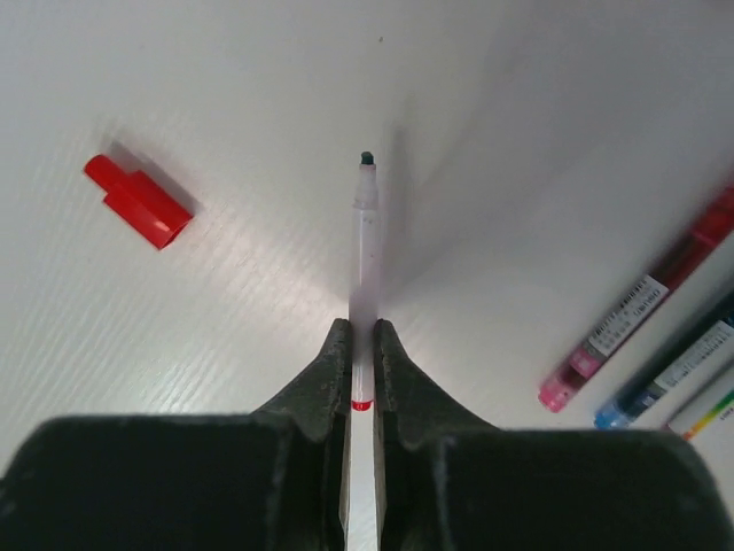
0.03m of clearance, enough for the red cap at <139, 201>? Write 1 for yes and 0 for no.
1
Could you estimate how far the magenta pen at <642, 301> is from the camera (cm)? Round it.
Roughly 15cm.
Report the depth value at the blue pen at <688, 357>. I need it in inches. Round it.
6in from the camera.
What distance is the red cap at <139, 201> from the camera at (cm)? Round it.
Its depth is about 14cm.
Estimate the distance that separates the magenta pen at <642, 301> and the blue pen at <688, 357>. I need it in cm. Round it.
Estimated: 3cm.
